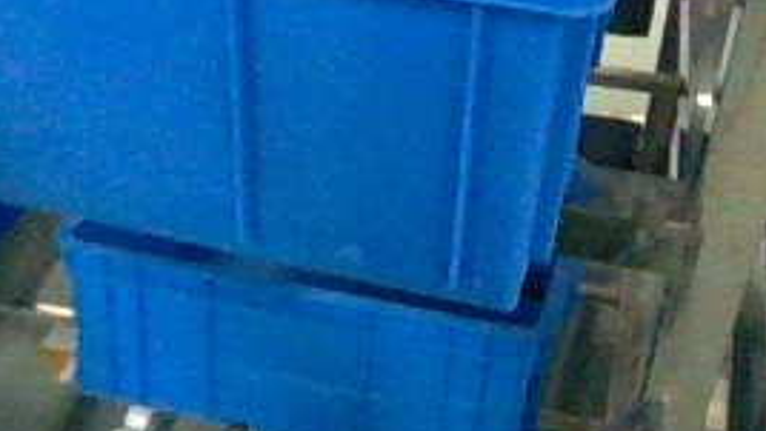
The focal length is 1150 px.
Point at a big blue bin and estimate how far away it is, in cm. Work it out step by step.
Pixel: (321, 361)
Opposite edges: (80, 335), (548, 369)
Size in pixels = sqrt((548 - 80)**2 + (369 - 335)**2) = 469 px
Actual size ~ 38.3 cm
Depth = focal length * actual size / size in pixels = 1150 * 38.3 / 469 = 93.9 cm
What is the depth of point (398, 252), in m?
0.493
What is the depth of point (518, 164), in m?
0.453
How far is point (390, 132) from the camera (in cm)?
45.9
